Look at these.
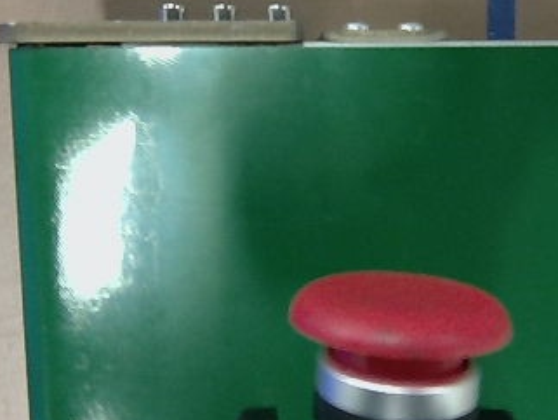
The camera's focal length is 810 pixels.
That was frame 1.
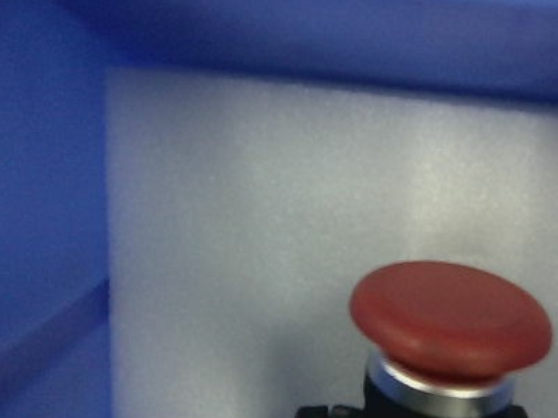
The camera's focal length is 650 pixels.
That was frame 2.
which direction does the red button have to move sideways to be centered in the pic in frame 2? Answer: Left.
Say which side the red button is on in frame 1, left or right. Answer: Right.
